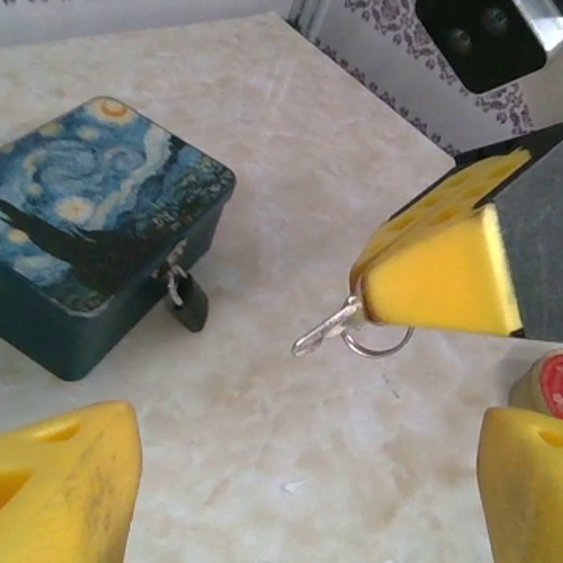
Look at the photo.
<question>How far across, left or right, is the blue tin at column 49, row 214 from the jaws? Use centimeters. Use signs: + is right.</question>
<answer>-15.8</answer>
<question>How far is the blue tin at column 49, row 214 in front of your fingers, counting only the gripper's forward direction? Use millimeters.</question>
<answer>265</answer>
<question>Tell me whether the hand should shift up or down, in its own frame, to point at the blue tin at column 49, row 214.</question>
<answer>down</answer>
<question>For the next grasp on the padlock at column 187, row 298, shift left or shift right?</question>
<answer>left</answer>
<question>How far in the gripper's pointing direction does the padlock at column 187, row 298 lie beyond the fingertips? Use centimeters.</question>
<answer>28.4</answer>
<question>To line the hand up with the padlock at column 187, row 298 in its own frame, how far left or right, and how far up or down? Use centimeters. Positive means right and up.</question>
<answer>[-8.3, -16.8]</answer>
